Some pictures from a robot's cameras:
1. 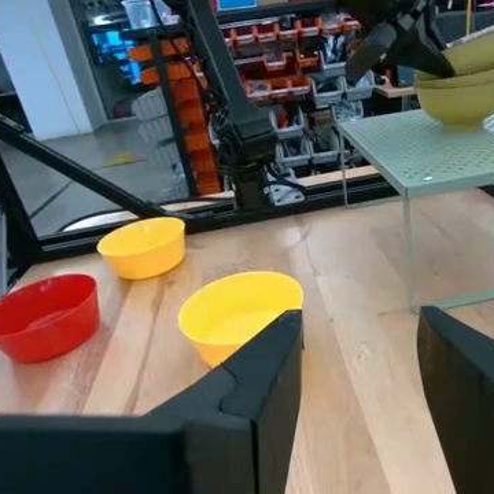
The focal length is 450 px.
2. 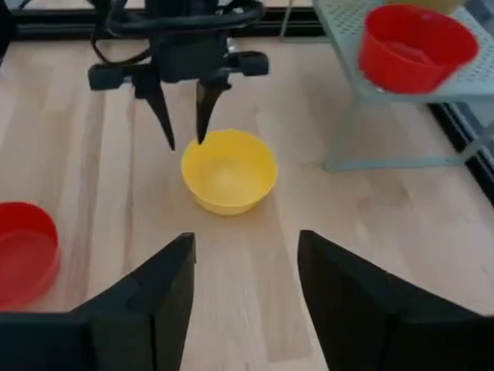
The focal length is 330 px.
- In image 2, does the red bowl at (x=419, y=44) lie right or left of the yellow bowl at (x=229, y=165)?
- Right
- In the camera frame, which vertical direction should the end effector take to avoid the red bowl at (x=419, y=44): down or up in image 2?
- Down
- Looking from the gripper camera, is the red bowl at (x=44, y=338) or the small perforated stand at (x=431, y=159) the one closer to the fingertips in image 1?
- The small perforated stand
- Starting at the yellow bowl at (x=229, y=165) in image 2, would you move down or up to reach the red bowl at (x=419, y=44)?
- Up
